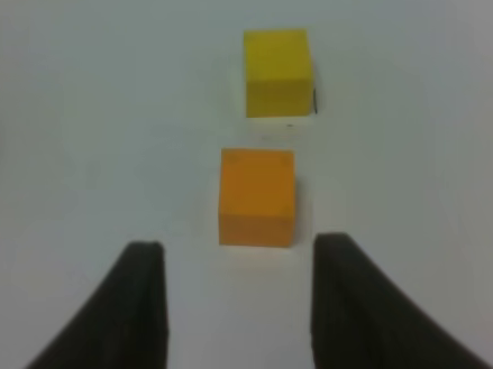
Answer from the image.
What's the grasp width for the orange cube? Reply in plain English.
Probably around 3.9 cm.
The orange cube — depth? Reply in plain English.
36.0 cm, roughly.
